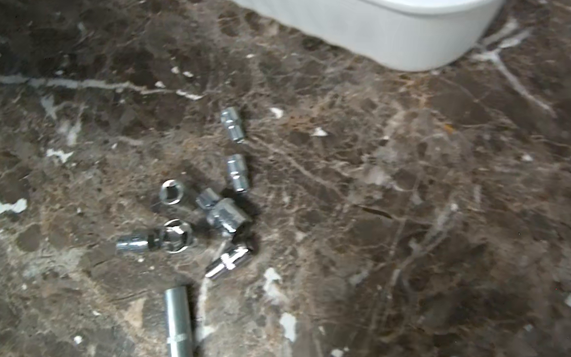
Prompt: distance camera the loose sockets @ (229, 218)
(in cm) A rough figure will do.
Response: about 17 cm

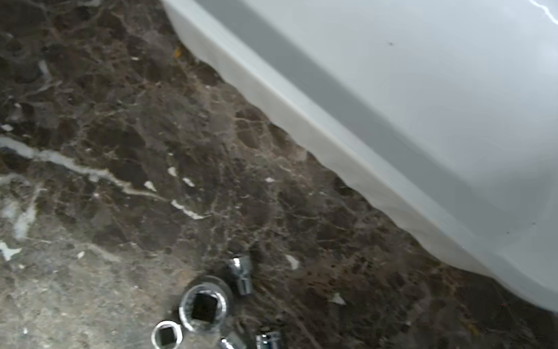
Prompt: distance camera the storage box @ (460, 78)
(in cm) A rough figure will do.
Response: about 19 cm

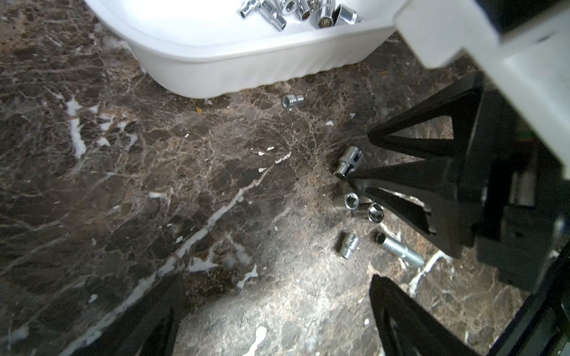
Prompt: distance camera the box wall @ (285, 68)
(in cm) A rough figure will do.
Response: about 15 cm

